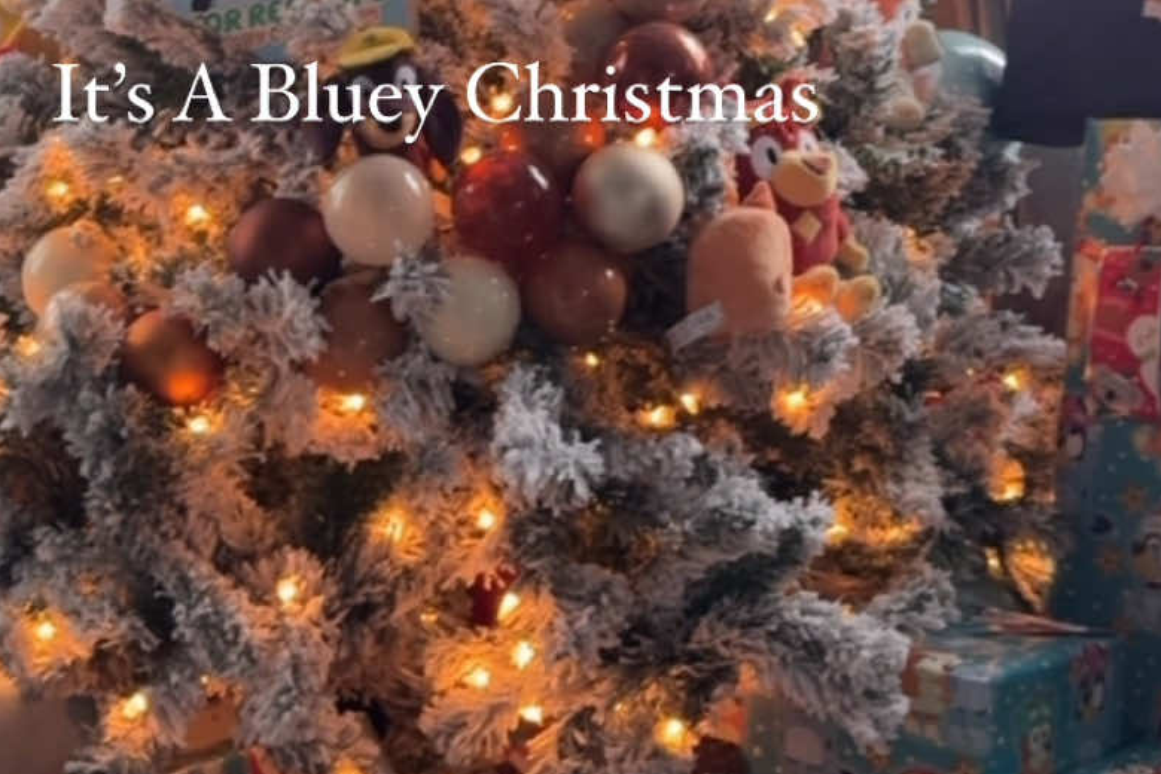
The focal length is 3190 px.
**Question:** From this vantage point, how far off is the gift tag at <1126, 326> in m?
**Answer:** 2.14

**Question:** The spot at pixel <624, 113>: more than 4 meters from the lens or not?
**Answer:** nope

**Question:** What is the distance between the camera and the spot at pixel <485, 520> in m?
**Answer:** 2.06

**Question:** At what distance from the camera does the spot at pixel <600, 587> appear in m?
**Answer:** 2.02

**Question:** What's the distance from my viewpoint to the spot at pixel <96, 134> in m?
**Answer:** 2.15

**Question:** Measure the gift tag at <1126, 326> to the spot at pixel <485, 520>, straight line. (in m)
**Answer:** 0.45

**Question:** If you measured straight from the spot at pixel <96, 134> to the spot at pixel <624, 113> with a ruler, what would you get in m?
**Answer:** 0.36

